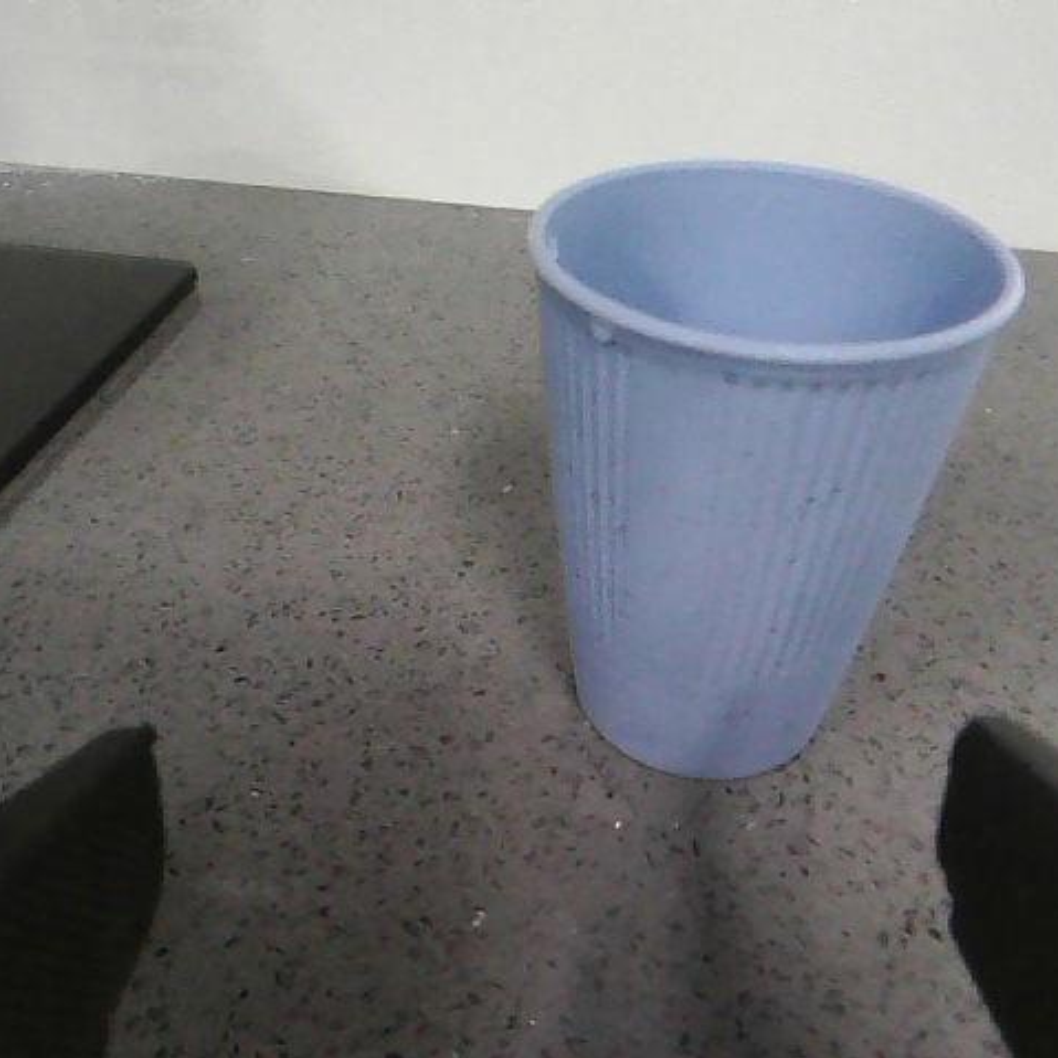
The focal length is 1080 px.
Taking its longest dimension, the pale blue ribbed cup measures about 4.4 inches.
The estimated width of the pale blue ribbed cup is 2.6 inches.
